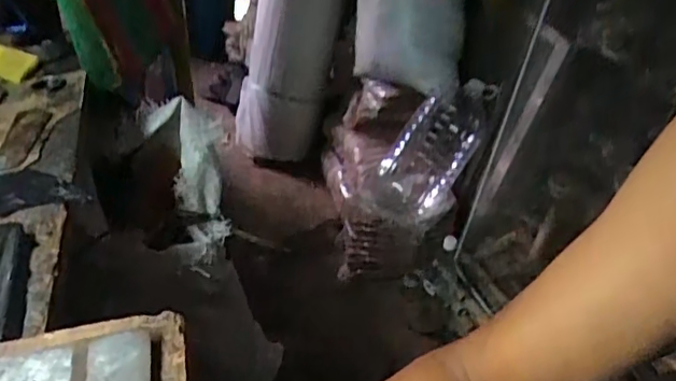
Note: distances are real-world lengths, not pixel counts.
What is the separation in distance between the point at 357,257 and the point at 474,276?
0.32 m

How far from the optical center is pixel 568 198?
65.81 inches

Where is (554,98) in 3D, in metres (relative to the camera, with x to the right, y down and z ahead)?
(0.555, -0.235, 1.559)

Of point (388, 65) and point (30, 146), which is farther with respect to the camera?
point (388, 65)

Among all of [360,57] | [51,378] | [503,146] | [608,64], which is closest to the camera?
[51,378]

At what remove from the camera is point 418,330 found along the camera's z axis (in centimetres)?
161.0

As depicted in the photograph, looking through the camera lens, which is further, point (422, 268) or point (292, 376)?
point (422, 268)

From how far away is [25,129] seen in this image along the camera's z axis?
0.75 meters

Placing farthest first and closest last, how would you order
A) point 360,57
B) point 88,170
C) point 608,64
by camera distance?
1. point 360,57
2. point 608,64
3. point 88,170

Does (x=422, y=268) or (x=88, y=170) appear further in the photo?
(x=422, y=268)

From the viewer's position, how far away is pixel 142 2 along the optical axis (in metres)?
0.97

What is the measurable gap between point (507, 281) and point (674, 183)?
4.922ft

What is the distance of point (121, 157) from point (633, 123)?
1.10m

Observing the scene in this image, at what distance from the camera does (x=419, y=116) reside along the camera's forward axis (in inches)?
63.97

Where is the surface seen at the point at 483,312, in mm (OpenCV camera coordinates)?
(400, 335, 1673)

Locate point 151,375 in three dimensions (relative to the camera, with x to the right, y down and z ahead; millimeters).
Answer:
(-126, 124, 410)

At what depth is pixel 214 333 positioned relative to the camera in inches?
45.63

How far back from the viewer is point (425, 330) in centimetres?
161.1

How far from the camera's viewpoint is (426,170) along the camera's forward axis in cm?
167.7

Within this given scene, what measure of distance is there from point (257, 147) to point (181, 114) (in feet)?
4.20

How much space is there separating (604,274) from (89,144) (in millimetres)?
850

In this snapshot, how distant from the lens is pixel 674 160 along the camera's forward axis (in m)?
0.27

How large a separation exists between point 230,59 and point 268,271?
1505 millimetres
